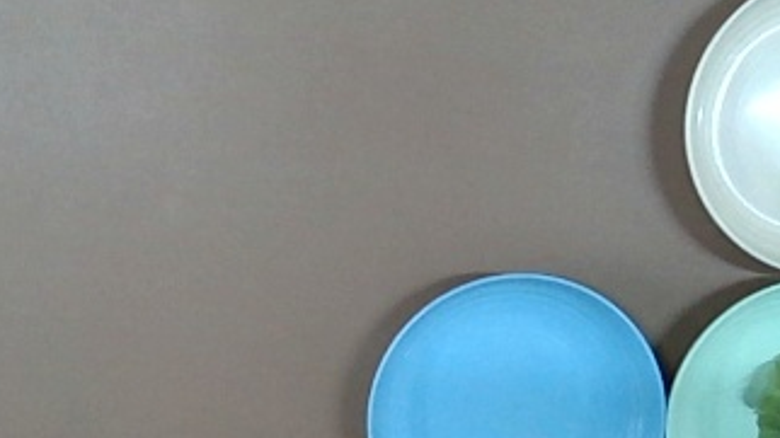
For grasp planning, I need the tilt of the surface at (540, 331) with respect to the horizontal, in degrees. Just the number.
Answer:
5
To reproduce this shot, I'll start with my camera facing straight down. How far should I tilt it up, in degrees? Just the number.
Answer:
7
